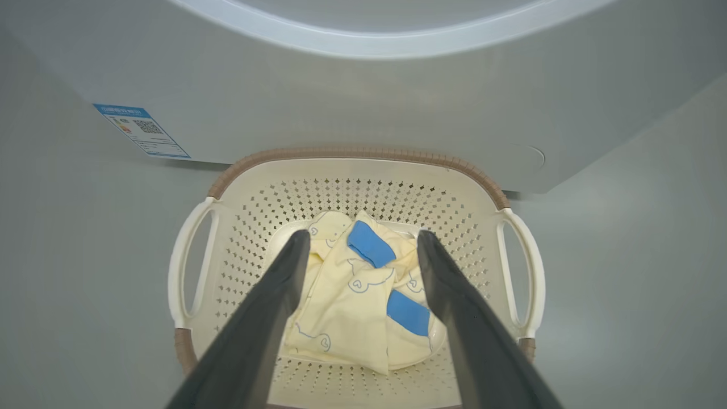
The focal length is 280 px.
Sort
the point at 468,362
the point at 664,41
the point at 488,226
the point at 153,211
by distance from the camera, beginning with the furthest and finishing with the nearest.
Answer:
the point at 153,211 > the point at 488,226 > the point at 664,41 > the point at 468,362

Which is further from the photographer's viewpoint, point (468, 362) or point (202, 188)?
point (202, 188)

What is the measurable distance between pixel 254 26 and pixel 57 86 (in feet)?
1.618

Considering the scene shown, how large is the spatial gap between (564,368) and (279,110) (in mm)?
478

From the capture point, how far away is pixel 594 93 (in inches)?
9.10

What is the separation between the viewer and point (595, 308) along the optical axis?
0.387m

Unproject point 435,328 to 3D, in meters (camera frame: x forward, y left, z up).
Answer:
(0.328, -0.086, -0.157)

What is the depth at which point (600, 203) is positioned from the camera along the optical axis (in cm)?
45.4

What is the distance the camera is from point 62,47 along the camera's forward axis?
218mm

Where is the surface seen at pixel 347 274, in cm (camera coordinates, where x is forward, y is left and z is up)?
(33.2, 1.9, -9.3)

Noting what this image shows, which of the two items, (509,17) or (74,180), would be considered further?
(74,180)

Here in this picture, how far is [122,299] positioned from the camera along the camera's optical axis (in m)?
0.353

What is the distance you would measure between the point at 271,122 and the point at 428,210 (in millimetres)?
219

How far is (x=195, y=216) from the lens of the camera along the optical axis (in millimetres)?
248

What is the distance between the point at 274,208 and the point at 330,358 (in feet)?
0.611

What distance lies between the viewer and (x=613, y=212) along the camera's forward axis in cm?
45.0

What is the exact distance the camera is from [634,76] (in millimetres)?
210

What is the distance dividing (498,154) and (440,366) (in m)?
0.248

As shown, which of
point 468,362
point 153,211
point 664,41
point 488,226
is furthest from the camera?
point 153,211

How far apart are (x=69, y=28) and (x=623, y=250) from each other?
71.3 cm

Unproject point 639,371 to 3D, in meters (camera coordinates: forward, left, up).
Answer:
(0.357, -0.381, -0.242)

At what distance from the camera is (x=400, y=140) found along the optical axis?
317 millimetres

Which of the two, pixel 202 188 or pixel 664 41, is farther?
pixel 202 188
